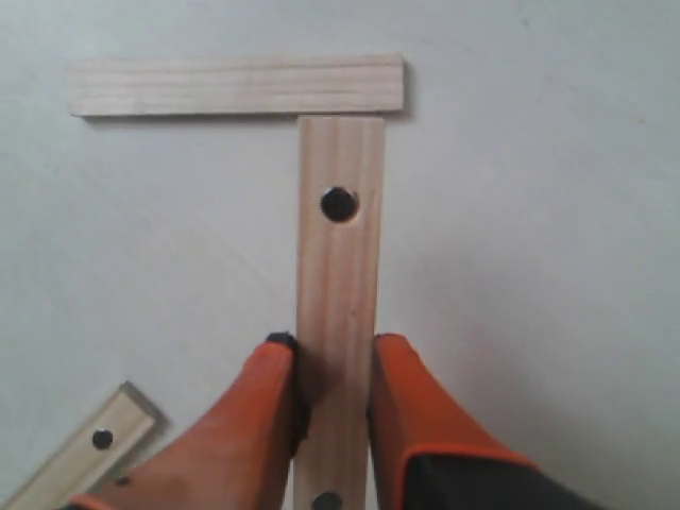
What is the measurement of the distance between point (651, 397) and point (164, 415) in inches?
6.77

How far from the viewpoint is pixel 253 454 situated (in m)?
0.07

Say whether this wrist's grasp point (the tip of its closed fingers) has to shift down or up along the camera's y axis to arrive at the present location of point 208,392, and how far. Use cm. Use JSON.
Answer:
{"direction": "down", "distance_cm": 2.5}

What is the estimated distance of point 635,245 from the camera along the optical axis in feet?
0.59

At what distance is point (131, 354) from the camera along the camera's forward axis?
0.620 feet

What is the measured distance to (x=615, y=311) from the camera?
18.2 centimetres

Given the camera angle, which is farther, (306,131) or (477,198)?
(477,198)

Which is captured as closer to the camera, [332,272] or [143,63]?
[332,272]

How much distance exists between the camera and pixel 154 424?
0.618ft

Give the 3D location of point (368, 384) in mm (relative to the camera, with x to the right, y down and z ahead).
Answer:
(5, 26, 92)

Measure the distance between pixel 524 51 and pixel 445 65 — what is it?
0.03m

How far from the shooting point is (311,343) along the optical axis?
0.338 feet

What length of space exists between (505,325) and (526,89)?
81mm

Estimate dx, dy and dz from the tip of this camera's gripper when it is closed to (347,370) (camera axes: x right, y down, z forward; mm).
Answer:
(2, -6, -20)

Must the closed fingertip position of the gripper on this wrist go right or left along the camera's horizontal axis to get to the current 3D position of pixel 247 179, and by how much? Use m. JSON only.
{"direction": "left", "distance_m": 0.032}

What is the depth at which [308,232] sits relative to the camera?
98mm

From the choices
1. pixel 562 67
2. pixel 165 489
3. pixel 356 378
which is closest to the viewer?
pixel 165 489

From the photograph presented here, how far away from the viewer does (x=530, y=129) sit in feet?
0.59

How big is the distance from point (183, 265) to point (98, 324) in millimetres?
38

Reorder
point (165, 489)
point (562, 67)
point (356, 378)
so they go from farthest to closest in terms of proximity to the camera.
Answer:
point (562, 67), point (356, 378), point (165, 489)

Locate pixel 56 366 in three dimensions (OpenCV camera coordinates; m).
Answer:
(-0.101, 0.048, 0.190)

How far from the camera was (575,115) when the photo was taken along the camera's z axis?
178 mm

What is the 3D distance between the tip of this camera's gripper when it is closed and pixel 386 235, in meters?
0.07

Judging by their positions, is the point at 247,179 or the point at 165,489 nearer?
the point at 165,489

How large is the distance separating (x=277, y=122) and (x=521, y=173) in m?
0.09

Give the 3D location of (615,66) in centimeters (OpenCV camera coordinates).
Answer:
(9.3, -5.6, 17.7)
